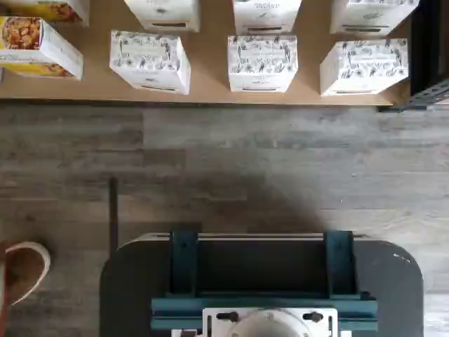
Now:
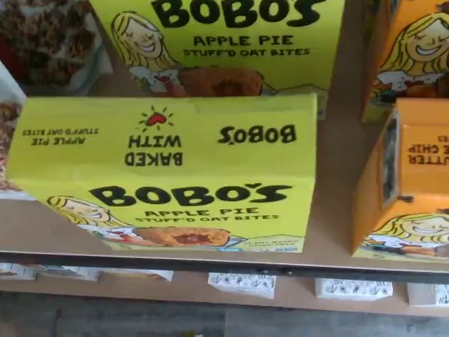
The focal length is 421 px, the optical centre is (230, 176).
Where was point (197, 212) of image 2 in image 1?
out of view
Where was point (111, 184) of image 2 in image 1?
out of view
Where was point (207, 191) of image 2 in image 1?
out of view
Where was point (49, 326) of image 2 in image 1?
out of view
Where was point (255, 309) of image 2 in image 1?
[174, 109]
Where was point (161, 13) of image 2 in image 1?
out of view
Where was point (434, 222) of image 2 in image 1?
out of view
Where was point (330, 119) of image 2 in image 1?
out of view
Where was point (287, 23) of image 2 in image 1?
out of view
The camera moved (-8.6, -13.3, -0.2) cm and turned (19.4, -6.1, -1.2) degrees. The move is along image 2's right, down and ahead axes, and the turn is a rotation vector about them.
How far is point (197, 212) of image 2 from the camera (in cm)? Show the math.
Match in image 1: out of view, so can't triangulate
Estimated depth ≈ 24.1 cm
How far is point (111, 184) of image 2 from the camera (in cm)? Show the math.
Match in image 1: out of view, so can't triangulate
Estimated depth ≈ 21.1 cm
